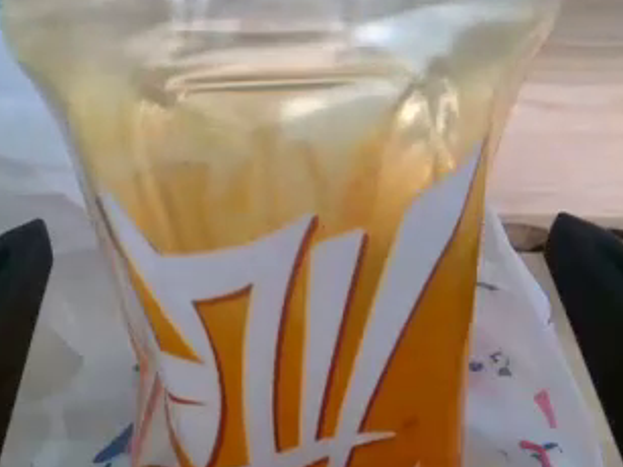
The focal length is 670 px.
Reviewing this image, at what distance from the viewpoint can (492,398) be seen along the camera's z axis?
179mm

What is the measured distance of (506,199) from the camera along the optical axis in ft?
1.426

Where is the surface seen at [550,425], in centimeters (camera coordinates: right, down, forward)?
(5.7, 4.6, 16.3)

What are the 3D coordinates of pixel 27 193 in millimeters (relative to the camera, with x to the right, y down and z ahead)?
(-92, -13, 211)

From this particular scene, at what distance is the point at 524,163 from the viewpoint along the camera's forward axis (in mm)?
425

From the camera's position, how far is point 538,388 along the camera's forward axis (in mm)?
177

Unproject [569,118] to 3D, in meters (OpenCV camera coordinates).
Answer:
(0.153, -0.068, 0.415)

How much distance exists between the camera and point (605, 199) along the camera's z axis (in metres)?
0.431

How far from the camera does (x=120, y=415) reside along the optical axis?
0.778ft

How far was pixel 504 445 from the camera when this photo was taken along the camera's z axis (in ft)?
0.544

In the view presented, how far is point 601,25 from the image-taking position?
15.51 inches

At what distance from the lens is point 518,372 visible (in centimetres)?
18.3
